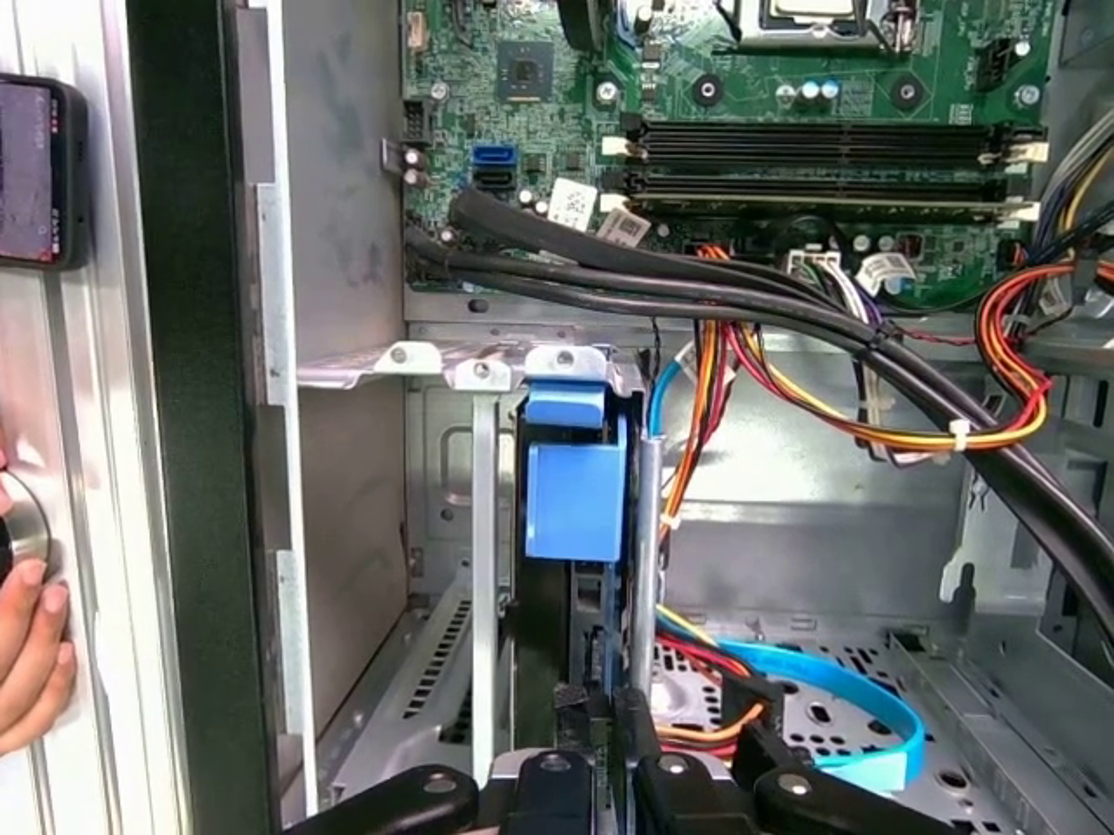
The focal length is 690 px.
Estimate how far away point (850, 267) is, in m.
0.260
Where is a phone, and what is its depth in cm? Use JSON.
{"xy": [44, 113], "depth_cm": 28.9}
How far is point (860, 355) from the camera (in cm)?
22.1
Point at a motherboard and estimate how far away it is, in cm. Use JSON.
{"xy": [759, 129], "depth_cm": 25.9}
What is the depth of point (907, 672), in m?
0.285
